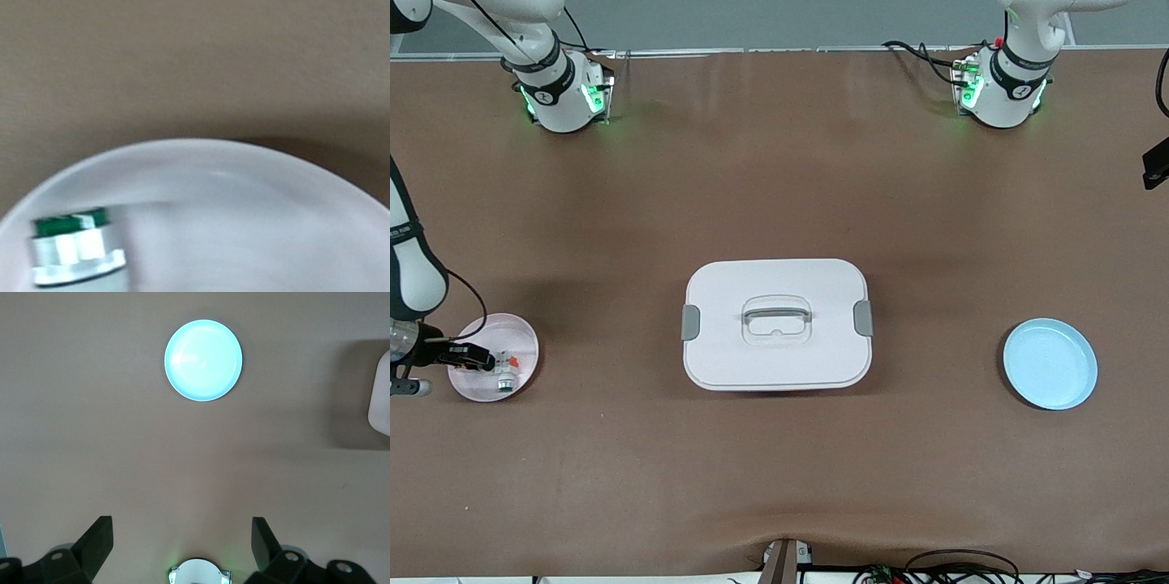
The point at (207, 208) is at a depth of 7.5 in.
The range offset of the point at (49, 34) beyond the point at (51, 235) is 1.1 in.
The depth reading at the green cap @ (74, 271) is 7.1 in.
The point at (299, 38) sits 7.1 in from the camera.
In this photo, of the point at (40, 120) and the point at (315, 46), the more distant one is the point at (40, 120).
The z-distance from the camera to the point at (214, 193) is 7.4 in.
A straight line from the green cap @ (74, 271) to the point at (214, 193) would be 2.0 in long.
